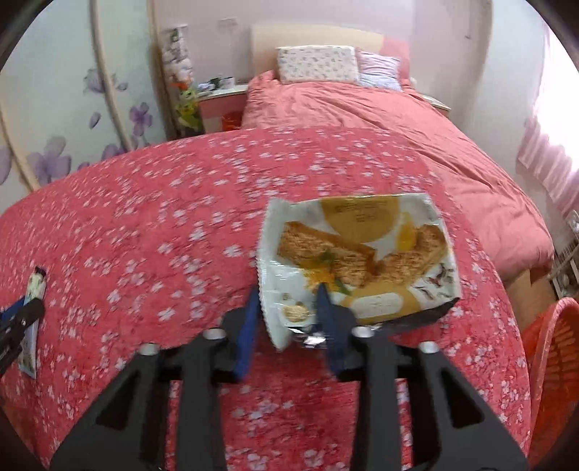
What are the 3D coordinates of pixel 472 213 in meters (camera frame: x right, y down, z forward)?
(0.558, -0.068, 0.511)

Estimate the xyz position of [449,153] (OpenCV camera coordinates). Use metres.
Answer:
(0.735, -0.381, 0.781)

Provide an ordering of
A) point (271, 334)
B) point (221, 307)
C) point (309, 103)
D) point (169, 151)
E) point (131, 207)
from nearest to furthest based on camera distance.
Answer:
1. point (271, 334)
2. point (221, 307)
3. point (131, 207)
4. point (169, 151)
5. point (309, 103)

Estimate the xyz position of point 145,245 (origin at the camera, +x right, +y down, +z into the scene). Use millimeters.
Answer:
(-111, 7, 146)

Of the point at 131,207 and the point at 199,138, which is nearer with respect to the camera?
the point at 131,207

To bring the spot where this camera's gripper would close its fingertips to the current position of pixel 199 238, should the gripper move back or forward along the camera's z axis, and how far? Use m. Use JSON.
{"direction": "forward", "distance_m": 0.021}

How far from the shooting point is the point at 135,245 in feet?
0.480

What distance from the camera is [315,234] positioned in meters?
0.125

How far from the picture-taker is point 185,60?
1.251m

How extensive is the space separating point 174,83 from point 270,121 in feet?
4.235

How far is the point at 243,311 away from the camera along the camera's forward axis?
92 millimetres

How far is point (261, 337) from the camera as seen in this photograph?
0.108 metres

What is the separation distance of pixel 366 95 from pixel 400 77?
75.1 cm

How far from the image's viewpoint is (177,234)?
15.3cm

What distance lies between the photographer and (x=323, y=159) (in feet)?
0.708

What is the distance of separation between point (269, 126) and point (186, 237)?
2.827 ft

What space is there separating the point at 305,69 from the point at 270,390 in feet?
6.078

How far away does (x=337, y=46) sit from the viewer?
129.2 cm

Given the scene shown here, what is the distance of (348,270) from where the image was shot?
0.396 feet

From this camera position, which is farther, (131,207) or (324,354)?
(131,207)

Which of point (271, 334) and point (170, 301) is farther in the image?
point (170, 301)

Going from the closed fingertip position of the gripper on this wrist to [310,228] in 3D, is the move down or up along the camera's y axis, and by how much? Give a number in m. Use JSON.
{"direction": "up", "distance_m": 0.041}

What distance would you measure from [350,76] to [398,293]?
6.207 feet

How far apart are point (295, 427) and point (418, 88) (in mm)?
2693

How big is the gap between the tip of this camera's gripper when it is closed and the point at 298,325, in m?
0.028

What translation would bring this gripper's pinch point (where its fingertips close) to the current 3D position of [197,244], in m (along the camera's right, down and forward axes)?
(-0.066, -0.031, 0.017)

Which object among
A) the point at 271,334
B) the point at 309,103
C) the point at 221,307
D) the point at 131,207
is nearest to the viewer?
the point at 271,334
